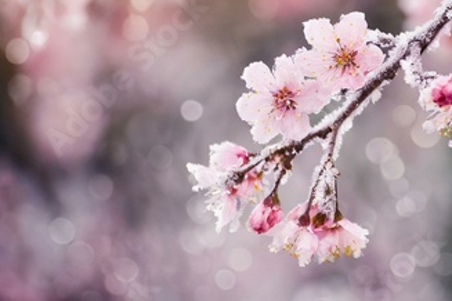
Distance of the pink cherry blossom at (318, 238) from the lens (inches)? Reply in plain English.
The depth is 14.4 inches.
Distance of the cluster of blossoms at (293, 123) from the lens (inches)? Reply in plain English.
The depth is 14.2 inches.
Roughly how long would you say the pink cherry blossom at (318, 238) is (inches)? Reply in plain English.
Around 1.4 inches long.
